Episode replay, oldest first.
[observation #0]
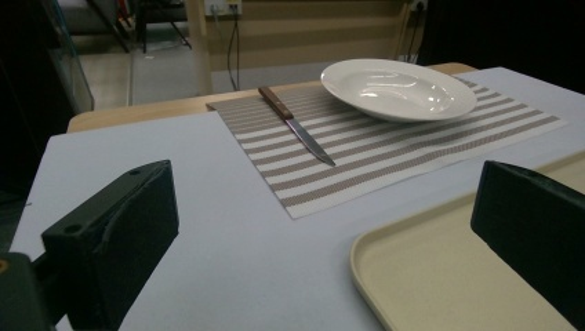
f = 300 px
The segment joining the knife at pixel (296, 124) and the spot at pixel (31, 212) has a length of 28 centimeters.
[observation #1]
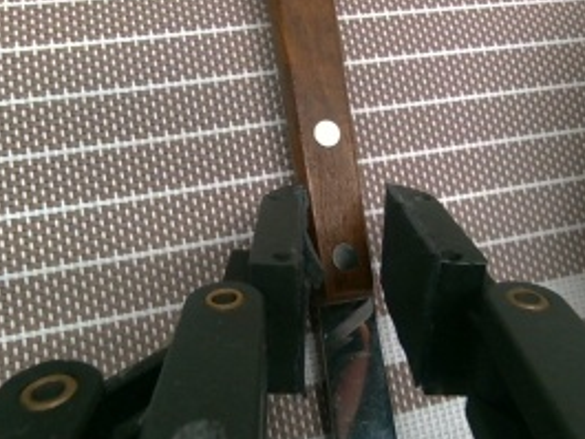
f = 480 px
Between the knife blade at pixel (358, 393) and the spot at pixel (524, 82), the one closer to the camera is the knife blade at pixel (358, 393).
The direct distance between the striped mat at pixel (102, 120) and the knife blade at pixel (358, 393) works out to 8 centimeters.
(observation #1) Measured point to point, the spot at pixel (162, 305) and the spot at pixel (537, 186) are 10 centimeters apart.
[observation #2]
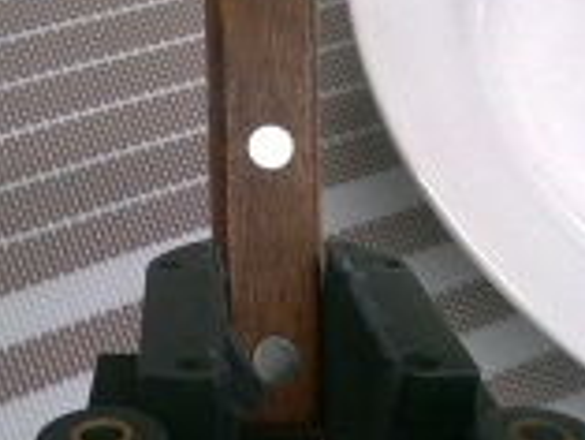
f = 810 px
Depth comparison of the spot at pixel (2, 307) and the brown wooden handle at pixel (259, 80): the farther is the spot at pixel (2, 307).
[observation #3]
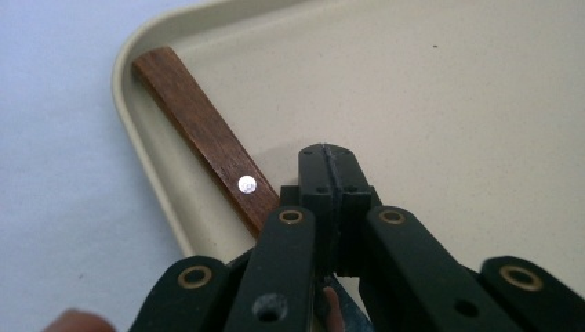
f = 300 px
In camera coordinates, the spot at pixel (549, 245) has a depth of 12 centimeters.
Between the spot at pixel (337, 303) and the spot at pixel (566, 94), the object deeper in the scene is the spot at pixel (566, 94).
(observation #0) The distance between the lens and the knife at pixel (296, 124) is 38 centimeters.
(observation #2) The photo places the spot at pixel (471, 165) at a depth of 18 centimeters.
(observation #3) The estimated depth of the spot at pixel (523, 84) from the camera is 16 centimeters.
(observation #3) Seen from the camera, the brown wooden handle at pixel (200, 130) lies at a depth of 10 centimeters.
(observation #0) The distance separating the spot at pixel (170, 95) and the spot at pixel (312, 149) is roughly 196 centimeters.
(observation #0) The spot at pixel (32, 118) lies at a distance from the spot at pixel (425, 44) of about 173 centimeters.
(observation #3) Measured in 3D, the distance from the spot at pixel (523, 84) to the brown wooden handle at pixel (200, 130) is 16 centimeters.
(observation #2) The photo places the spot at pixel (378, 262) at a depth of 10 centimeters.
